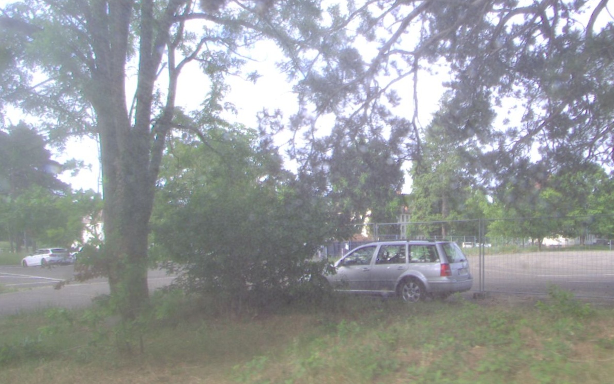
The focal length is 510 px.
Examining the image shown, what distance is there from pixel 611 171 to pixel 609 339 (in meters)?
7.06

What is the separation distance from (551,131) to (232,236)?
7.82 metres

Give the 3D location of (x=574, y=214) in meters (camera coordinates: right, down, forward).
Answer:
(6.55, 0.49, 11.78)

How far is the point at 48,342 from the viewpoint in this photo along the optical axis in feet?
22.2

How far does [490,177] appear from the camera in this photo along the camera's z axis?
1283 cm

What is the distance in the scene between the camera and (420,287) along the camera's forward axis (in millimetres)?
10798

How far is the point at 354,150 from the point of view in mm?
9414

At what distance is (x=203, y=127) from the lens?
36.5 feet

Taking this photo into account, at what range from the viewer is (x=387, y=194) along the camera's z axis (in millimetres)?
10270

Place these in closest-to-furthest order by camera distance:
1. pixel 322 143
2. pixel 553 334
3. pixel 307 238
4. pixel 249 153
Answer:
pixel 553 334, pixel 307 238, pixel 322 143, pixel 249 153

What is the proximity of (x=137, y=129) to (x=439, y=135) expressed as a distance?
239 inches

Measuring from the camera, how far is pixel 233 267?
9.09 m

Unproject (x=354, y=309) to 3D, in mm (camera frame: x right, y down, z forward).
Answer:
(843, 2010, 8851)

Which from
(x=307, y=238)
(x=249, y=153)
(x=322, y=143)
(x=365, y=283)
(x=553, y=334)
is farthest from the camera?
(x=365, y=283)

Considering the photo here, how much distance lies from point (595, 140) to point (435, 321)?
5.84 meters

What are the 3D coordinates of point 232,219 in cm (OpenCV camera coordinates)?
(-120, 45, 850)

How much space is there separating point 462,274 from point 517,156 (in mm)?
3733

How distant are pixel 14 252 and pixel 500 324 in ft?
183

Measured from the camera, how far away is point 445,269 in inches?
418

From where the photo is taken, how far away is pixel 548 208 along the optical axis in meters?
11.3

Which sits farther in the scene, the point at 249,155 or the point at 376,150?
the point at 249,155

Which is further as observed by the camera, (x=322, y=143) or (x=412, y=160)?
(x=412, y=160)

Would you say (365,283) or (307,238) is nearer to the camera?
(307,238)
